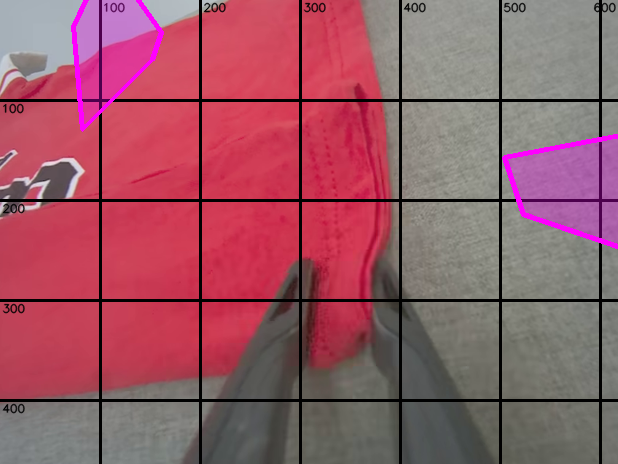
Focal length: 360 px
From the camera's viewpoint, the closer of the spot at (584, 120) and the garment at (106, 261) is the spot at (584, 120).
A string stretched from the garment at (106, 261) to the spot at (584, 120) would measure 6.7 in.
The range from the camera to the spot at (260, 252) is 4.5 in.
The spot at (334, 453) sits 3.2 in from the camera.
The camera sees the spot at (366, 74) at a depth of 5.6 in.
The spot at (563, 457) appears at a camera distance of 2.5 in.
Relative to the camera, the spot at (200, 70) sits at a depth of 7.8 in.
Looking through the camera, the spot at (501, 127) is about 4.4 in away.
